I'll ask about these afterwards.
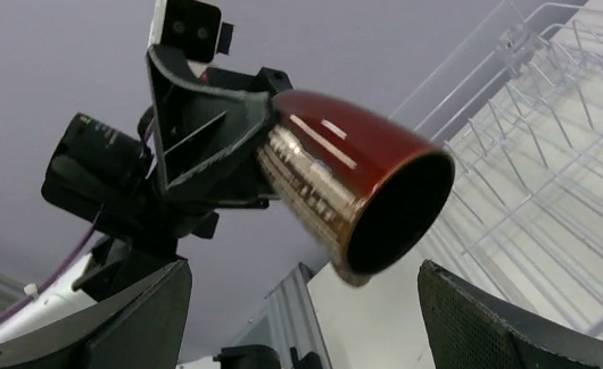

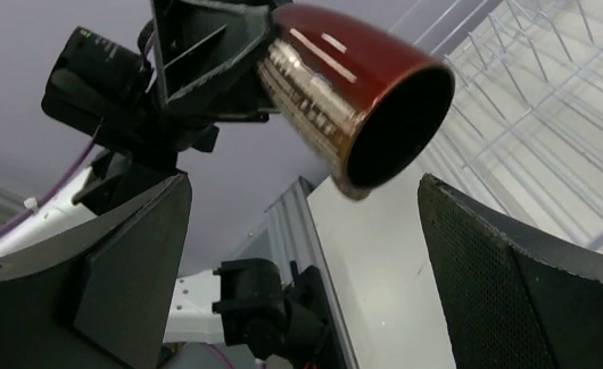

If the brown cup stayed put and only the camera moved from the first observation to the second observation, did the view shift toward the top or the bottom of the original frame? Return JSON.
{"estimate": "the bottom"}
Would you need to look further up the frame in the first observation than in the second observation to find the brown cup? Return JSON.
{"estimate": "no"}
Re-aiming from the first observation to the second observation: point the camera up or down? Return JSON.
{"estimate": "down"}
